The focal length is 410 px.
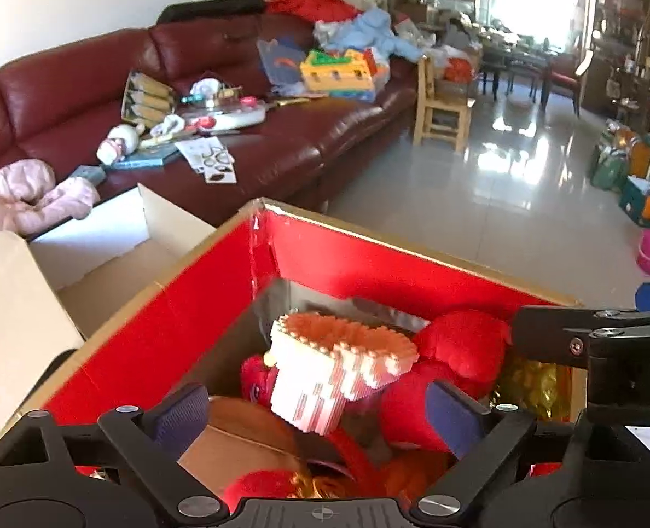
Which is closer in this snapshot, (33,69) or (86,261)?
(86,261)

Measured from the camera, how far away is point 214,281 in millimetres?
290

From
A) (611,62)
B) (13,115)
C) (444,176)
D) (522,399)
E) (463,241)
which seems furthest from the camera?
(611,62)

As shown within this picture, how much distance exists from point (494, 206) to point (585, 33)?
12.181 feet

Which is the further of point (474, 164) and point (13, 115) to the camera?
point (474, 164)

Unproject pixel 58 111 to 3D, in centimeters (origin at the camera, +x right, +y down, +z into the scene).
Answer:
(-87.1, -51.7, 107.6)

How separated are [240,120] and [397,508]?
146.4 centimetres

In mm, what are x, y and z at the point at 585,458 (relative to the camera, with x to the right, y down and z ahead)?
(54, 39, 65)

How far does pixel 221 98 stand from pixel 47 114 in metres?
0.657

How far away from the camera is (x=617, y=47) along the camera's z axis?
3.393 m

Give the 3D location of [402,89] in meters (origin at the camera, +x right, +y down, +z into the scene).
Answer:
(0.456, -1.029, 2.232)

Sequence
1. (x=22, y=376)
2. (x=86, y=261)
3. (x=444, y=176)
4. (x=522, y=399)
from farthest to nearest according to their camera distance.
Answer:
1. (x=444, y=176)
2. (x=86, y=261)
3. (x=22, y=376)
4. (x=522, y=399)

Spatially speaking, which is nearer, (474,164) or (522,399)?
(522,399)

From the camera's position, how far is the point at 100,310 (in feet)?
1.803

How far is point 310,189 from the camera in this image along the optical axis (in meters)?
1.428

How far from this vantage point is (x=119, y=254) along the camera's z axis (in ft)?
2.149

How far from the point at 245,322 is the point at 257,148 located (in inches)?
40.48

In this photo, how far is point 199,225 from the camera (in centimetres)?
54.0

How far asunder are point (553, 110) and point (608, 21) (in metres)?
1.549

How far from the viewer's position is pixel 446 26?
3.717m

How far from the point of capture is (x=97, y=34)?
4.179 feet

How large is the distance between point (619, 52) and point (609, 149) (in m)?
2.651

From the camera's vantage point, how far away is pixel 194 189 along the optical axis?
0.995 m
